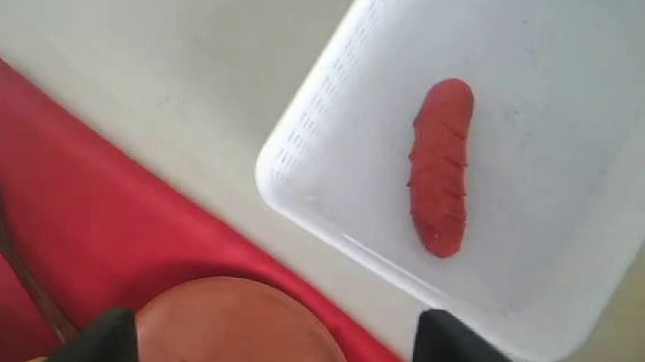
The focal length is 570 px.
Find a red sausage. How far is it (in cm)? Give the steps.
Pixel: (443, 119)
Opposite edges: (433, 252), (445, 81)
Size in the image = sqrt((445 - 433)**2 + (252 - 81)**2) = 171 px
True size ~ 9.3 cm
Depth = focal length * true size / size in the image = 570 * 9.3 / 171 = 31.0 cm
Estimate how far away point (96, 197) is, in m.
0.361
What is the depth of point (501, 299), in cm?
29.9
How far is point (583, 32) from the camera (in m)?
0.309
